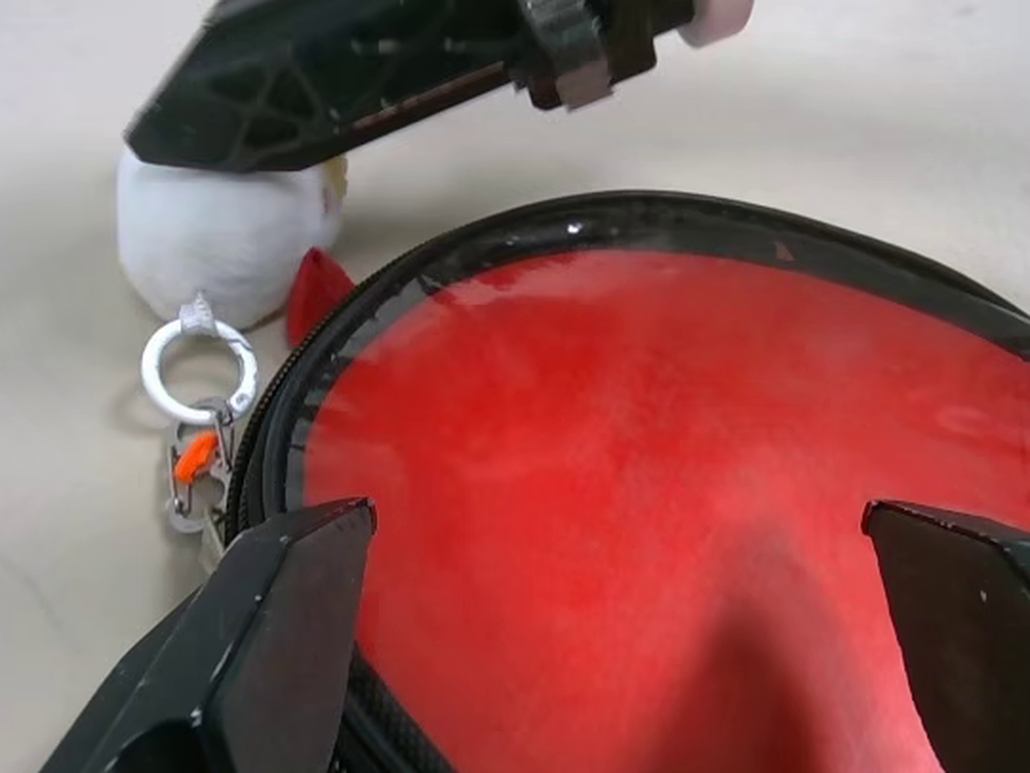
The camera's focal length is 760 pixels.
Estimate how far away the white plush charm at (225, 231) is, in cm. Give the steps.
Physical size ≈ 2.9 cm
Edge pixels: (218, 313), (231, 176)
Size in pixels = sqrt((231 - 218)^2 + (313 - 176)^2) = 138 px
Distance from the camera = focal length * physical size / size in pixels = 760 * 2.9 / 138 = 16.0 cm
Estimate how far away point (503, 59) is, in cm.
14.3
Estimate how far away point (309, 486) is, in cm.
11.9
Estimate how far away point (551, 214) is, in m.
0.170
